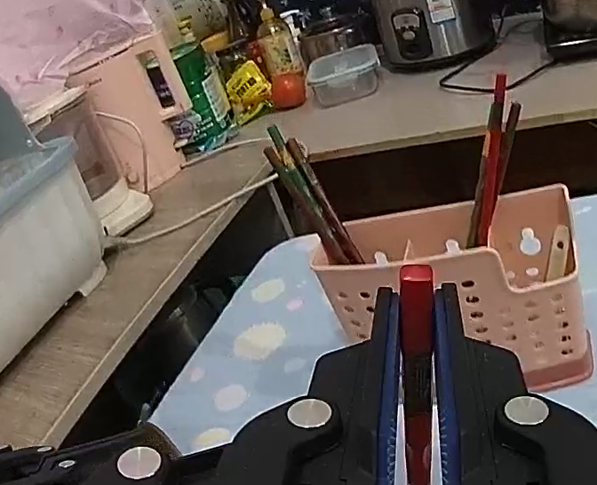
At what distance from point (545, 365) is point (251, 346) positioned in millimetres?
316

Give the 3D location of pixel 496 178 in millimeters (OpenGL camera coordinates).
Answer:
(137, 43, -365)

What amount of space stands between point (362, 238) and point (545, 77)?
602 millimetres

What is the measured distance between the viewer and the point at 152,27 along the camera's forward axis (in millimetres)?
1254

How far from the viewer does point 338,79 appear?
1.02m

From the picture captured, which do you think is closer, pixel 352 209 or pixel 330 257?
pixel 330 257

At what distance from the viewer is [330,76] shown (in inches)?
40.24

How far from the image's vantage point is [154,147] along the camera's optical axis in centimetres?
92.9

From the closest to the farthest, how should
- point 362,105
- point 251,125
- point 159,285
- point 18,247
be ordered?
point 18,247 < point 159,285 < point 362,105 < point 251,125

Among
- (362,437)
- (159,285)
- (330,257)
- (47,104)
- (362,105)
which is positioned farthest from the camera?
(362,105)

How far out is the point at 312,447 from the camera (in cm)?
7.6

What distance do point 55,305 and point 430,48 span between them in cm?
81.5

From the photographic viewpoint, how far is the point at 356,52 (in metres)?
1.10

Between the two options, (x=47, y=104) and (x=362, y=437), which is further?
(x=47, y=104)

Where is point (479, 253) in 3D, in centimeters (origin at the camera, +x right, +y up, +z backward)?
(11.3, -0.8, -33.4)

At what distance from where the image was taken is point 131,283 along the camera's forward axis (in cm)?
67.0

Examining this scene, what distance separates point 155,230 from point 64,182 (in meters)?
0.18

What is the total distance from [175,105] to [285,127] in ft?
0.77

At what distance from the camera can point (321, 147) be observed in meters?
0.91

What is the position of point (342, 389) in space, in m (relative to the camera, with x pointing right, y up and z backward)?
(0.007, -0.025, -0.090)

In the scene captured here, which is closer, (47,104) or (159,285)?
(159,285)

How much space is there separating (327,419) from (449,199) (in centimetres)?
96.1

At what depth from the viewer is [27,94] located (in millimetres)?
884
